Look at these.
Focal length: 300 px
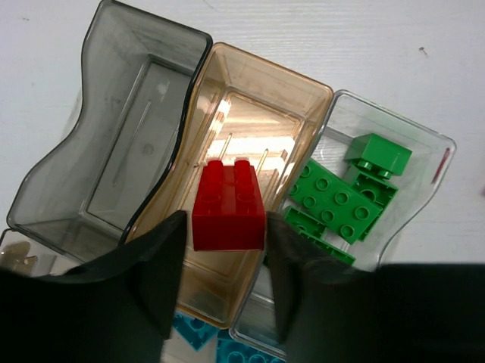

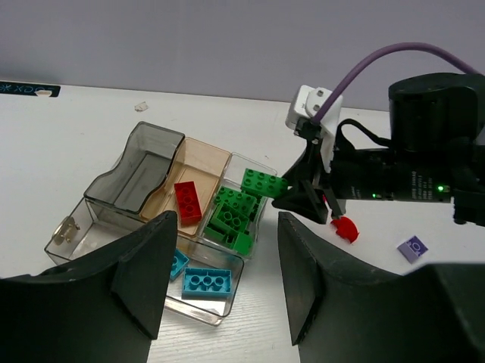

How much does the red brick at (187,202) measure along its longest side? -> About 7.2 cm.
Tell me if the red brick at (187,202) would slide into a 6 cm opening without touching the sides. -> Yes.
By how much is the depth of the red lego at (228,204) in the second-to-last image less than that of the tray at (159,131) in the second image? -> 34.4 cm.
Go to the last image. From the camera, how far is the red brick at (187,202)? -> About 46.4 cm.
